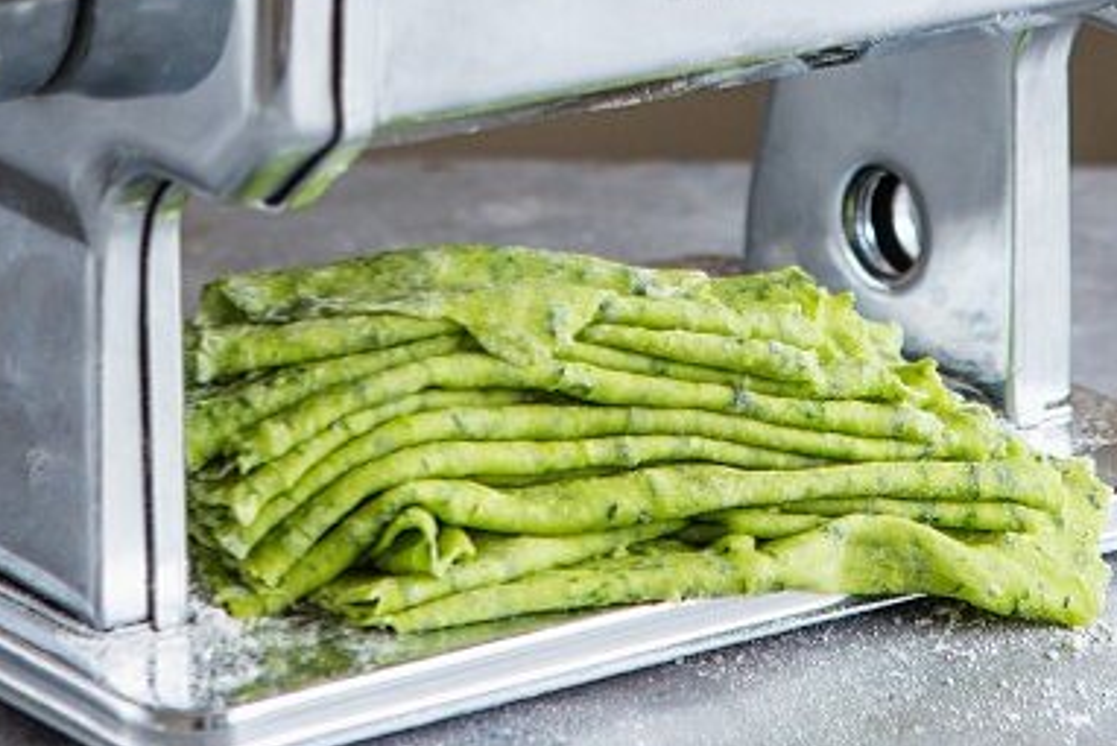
Input: Does pixel (x=1, y=314) sit beyond the 0.5 m mark from the camera? Write 1 for yes and 0 for no.
Output: 1
Input: the depth at the green pasta dough? Roughly is fine. Answer in a sentence.
Output: It's roughly 0.80 m from the lens.
Input: how far is it the green pasta dough at (x=597, y=449) to the pasta machine base plate at (x=299, y=656)
Roughly is fine. Tell me briefly.
Output: Approximately 0.05 m.
Input: For this image, determine the depth of the pasta machine base plate. Roughly is fine. Answer in a sentence.
Output: Its depth is about 0.79 m.
Input: Taking depth into account, what's the distance between pixel (x=893, y=539) and pixel (x=77, y=577)? Roughly is fine. Tell me briefly.
Output: About 0.11 m, straight-line.
Input: What distance separates pixel (x=983, y=703) from the camera? Roughly is fine. Tell me briefly.
Output: Maybe 0.80 m.
